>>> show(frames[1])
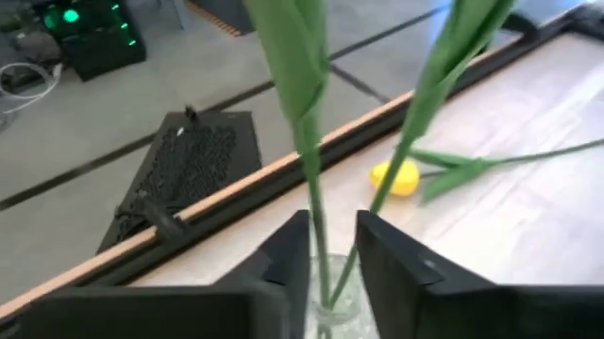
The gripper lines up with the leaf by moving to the right.
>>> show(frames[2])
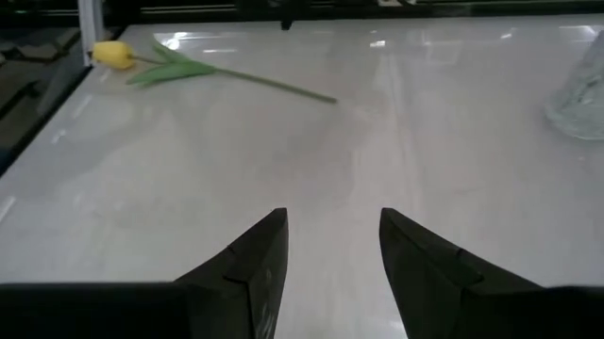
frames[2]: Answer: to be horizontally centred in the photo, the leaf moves right.
